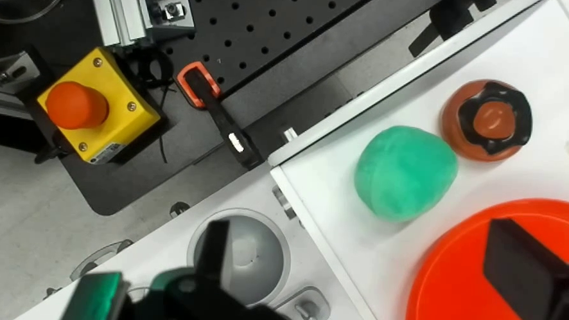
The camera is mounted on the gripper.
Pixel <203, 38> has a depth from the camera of 0.457 meters.
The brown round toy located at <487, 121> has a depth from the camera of 0.334 meters.
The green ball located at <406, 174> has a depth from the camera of 0.300 meters.
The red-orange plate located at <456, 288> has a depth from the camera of 0.351 meters.
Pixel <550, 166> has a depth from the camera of 0.358 meters.
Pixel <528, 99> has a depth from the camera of 0.359 meters.
